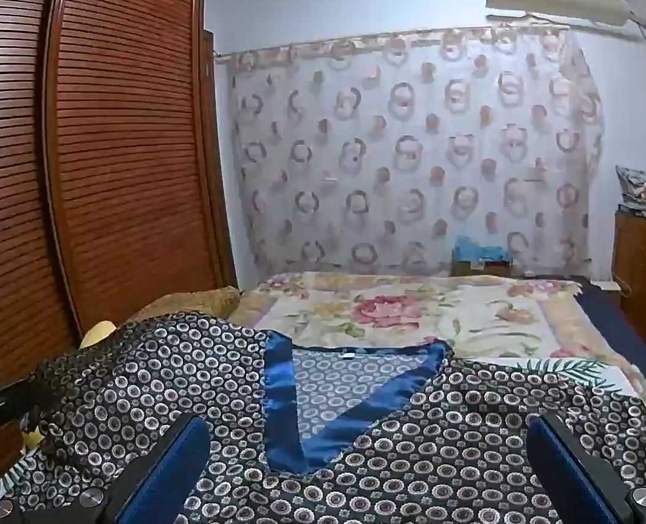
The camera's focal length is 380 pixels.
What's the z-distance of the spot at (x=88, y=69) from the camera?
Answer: 0.821 m
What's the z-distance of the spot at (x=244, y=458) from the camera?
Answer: 0.301 m
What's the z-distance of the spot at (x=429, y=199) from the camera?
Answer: 2.119 m
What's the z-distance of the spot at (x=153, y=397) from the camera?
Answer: 0.371 m
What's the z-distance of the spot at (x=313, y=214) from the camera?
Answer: 2.361 m
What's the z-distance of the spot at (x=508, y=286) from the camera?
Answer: 1.350 m
